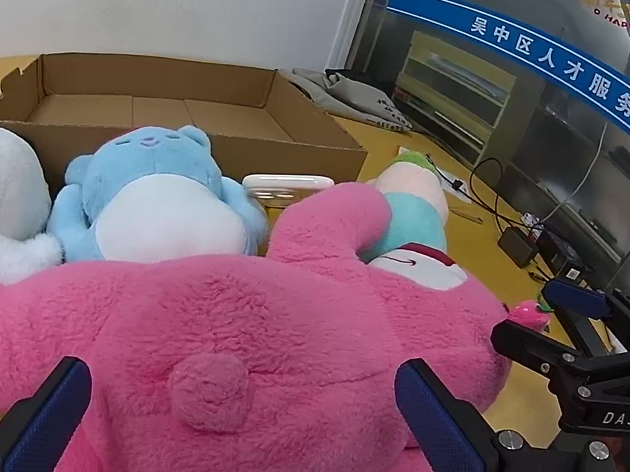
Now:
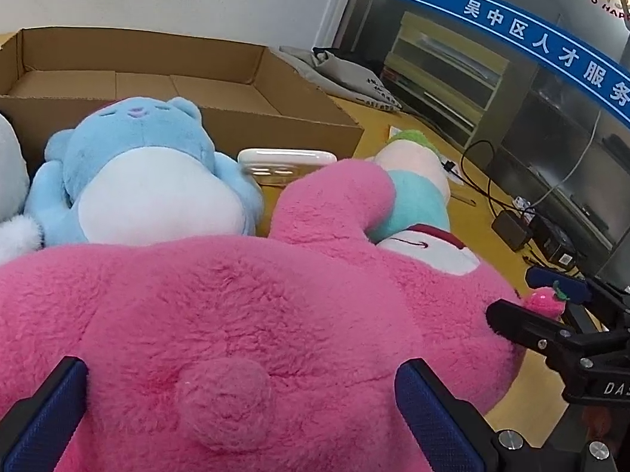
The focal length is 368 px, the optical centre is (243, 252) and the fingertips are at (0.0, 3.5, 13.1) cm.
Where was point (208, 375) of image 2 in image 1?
[195, 367]
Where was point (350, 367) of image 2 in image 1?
[324, 369]
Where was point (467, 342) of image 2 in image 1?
[445, 351]
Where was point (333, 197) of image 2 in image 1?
[325, 220]
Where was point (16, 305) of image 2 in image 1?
[40, 310]
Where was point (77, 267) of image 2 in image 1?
[93, 279]
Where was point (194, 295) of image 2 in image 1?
[189, 303]
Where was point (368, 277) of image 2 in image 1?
[351, 291]
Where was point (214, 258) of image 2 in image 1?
[206, 273]
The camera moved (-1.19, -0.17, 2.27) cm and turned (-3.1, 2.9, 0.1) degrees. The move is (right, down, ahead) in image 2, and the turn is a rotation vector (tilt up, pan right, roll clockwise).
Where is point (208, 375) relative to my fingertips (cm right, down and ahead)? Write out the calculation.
Same point in image 1: (195, 367)
Lens distortion: small
Without the rotation = (195, 367) rotated by (3.1, -2.9, -0.1) degrees = (177, 346)
Disparity in x = 177 - 208 = -31 px
Pixels from centre = 177 - 243 = -66 px
Depth = (focal length × move right - pixels from centre × move ahead) / disparity = (368 × (-1.19) - (-66) × 2.27) / (-31) = (-437.92 - (-149.82)) / (-31) = -288.1 / (-31) = 9.3 cm
Right of the camera ≈ -0.9 cm
Down from the camera ≈ 3.3 cm
Offset = (right, down, depth) - fingertips = (-0.9, 3.3, 9.3) - (0.0, 3.5, 13.1) = (-0.9, -0.2, -3.8) cm
Would closing now pinch that exact spot? maybe
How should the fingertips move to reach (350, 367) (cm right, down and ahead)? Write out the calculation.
Same point in image 1: (324, 369)
Lens distortion: small
Without the rotation = (324, 369) rotated by (3.1, -2.9, -0.1) degrees = (304, 346)
Disparity in x = 304 - 350 = -46 px
Pixels from centre = 304 - 243 = 61 px
Depth = (focal length × move right - pixels from centre × move ahead) / disparity = (368 × (-1.19) - 61 × 2.27) / (-46) = (-437.92 - 138.47) / (-46) = -576.39 / (-46) = 12.5 cm
Right of the camera ≈ 3.9 cm
Down from the camera ≈ 4.2 cm
Offset = (right, down, depth) - fingertips = (3.9, 4.2, 12.5) - (0.0, 3.5, 13.1) = (3.9, 0.7, -0.6) cm
Would closing now pinch that exact spot? maybe
